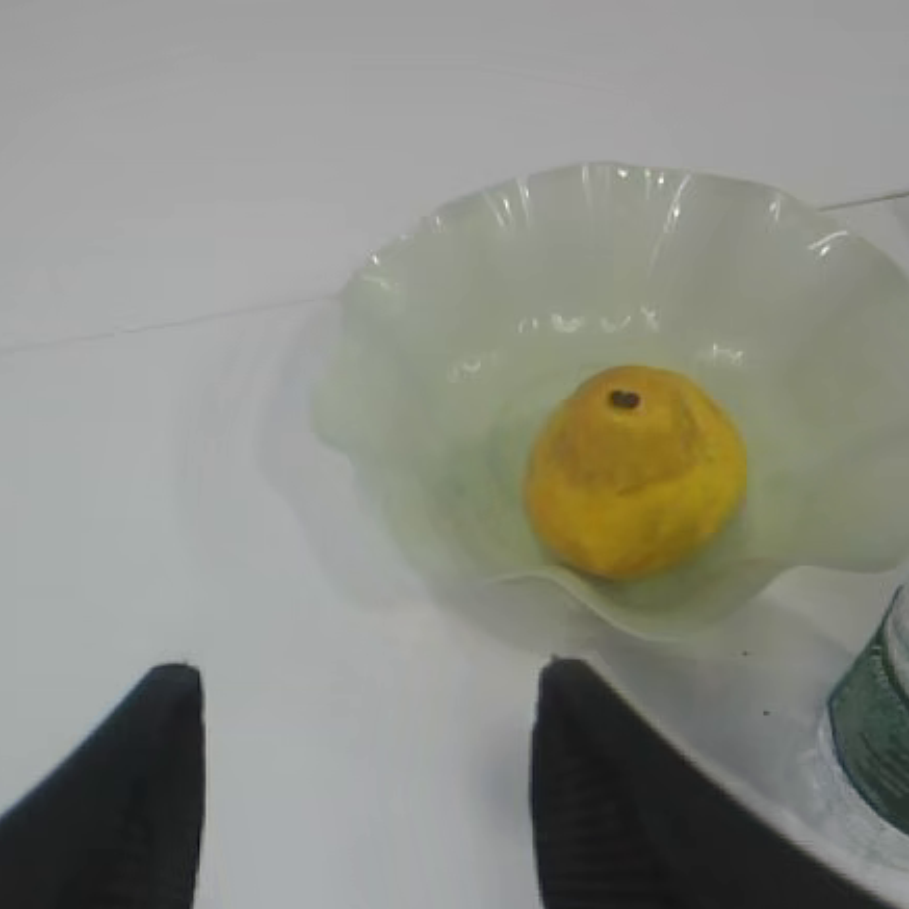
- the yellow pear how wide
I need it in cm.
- The breadth of the yellow pear is about 7.3 cm.
